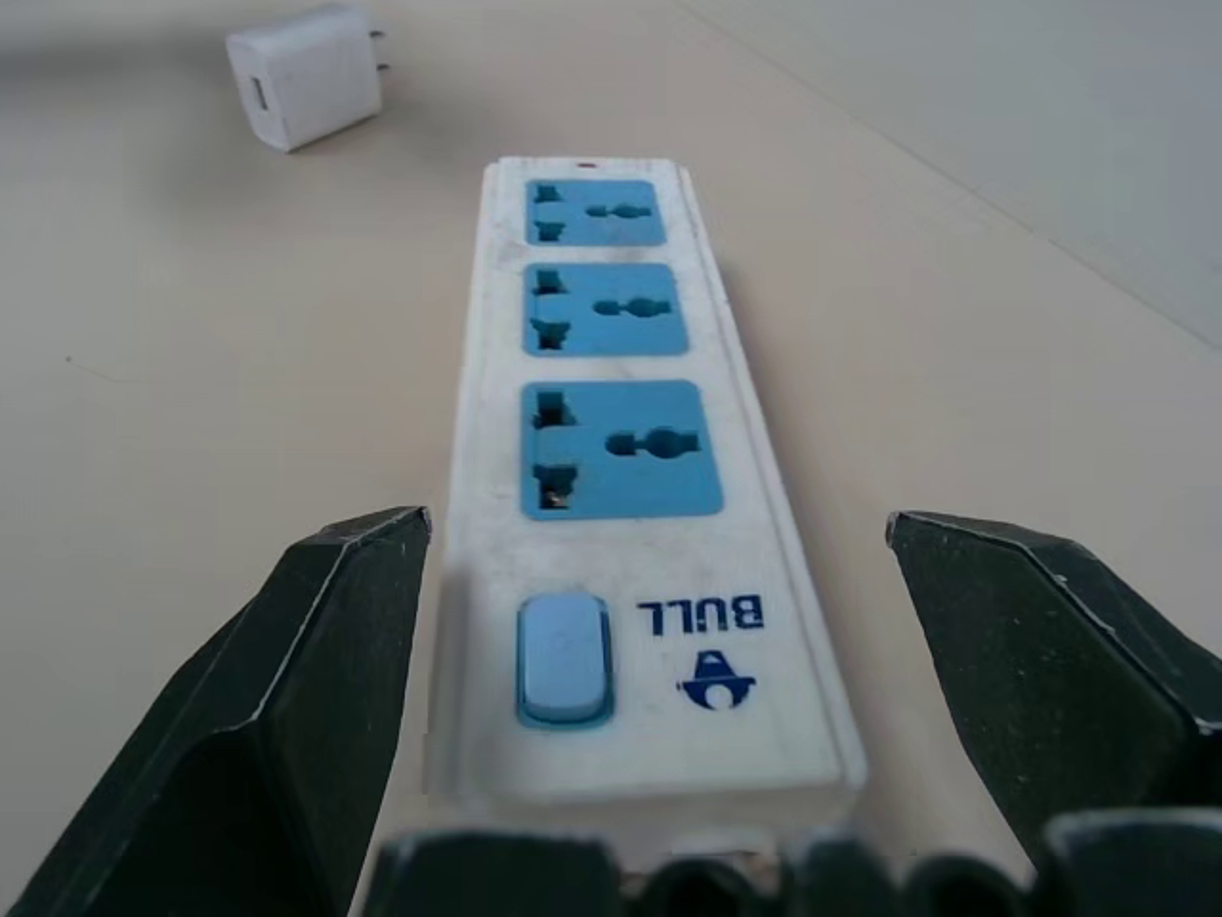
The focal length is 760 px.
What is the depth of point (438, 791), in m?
0.08
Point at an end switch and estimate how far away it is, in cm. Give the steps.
Pixel: (564, 660)
Opposite edges: (565, 593), (565, 726)
Size in pixels = 726 - 593 = 133 px
True size ≈ 1.7 cm
Distance from the camera = focal length × true size / size in pixels = 760 × 1.7 / 133 = 9.7 cm
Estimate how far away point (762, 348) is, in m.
0.20
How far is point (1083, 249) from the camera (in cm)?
25.2
